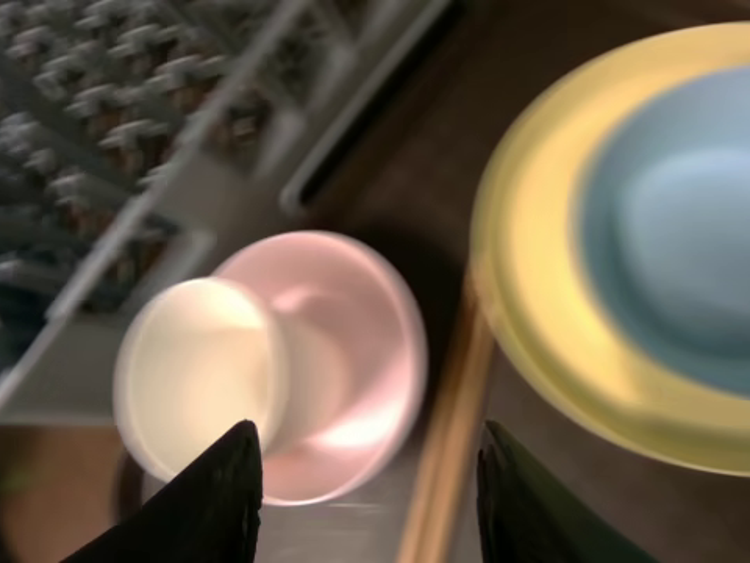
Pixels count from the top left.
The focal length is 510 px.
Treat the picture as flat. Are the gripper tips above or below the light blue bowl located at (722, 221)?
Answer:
below
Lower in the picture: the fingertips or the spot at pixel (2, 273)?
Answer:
the fingertips
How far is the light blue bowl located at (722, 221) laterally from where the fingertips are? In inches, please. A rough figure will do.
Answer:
right 6
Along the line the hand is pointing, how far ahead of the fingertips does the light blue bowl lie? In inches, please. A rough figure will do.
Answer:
5
